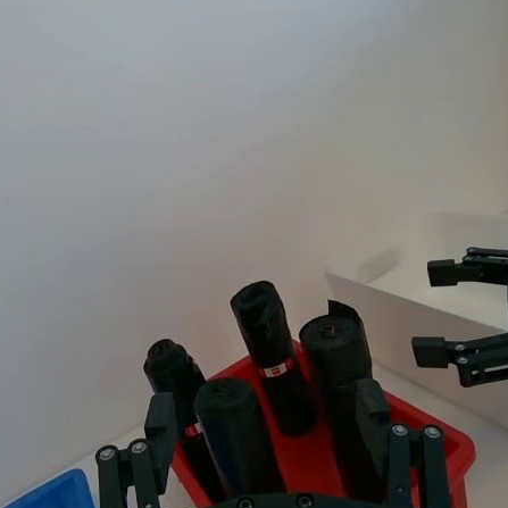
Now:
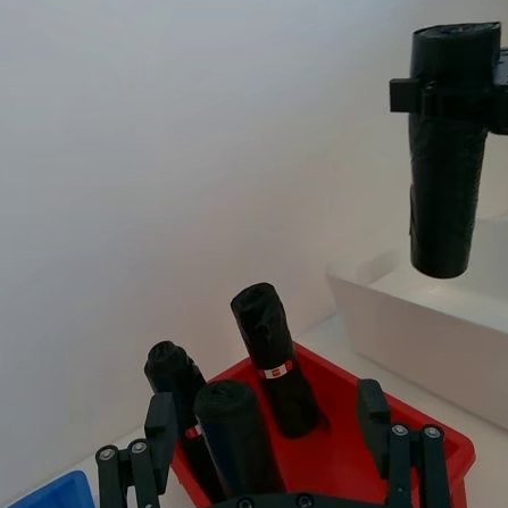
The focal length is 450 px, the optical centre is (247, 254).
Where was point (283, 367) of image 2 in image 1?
[283, 366]
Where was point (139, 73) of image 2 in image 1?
[138, 70]
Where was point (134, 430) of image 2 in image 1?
[134, 429]
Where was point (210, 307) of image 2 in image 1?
[210, 305]
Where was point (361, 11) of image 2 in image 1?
[362, 9]
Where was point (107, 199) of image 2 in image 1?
[106, 197]
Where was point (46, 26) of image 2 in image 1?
[45, 22]
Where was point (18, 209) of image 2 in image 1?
[17, 207]
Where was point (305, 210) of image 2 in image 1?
[305, 209]
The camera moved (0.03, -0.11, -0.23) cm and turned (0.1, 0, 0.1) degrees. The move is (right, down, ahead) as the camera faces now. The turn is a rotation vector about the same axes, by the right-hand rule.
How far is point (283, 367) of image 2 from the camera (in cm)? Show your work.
In image 1: (283, 366)
Lens distortion: small
Corrected for the turn = (283, 366) rotated by (-0.1, 0, -0.1) degrees = (283, 367)
Parallax in x = 283 - 283 = 0 px, too small to triangulate
Depth by eye ~ 41.6 cm
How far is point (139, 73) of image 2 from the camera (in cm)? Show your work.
In image 1: (138, 70)
Lens distortion: small
Corrected for the turn = (138, 70) rotated by (-0.1, 0, -0.1) degrees = (138, 71)
Parallax in y = 71 - 73 = -2 px, too small to triangulate
Depth by eye ~ 46.8 cm
